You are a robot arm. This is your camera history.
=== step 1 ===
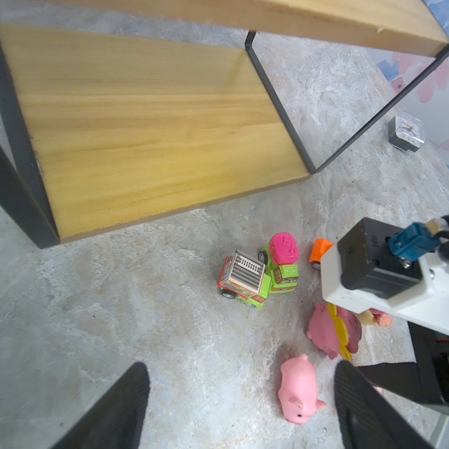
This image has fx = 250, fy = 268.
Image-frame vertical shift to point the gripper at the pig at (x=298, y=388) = Down
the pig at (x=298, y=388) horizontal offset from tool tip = 5 cm to the right
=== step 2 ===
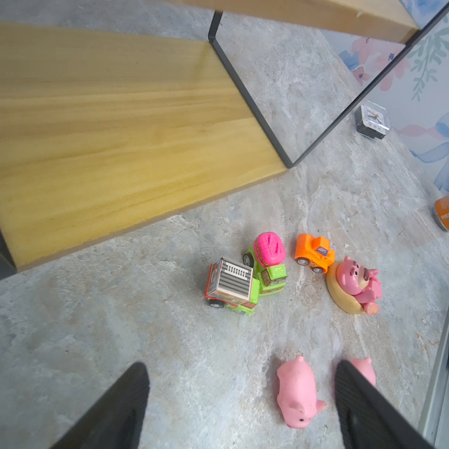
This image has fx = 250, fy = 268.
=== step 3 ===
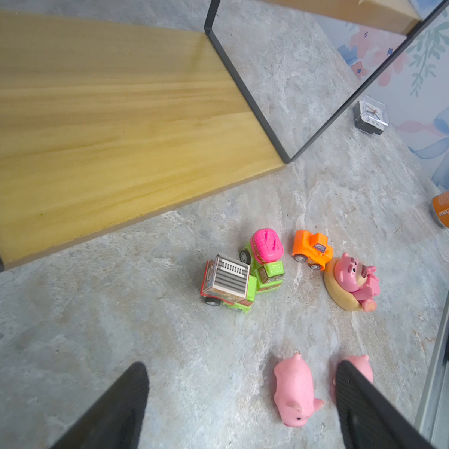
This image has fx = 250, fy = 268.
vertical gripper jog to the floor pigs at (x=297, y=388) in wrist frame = 11 cm down
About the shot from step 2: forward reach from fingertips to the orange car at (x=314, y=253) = 17 cm
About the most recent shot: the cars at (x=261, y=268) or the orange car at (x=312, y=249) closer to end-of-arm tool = The cars
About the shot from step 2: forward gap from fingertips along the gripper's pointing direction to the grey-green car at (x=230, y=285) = 9 cm
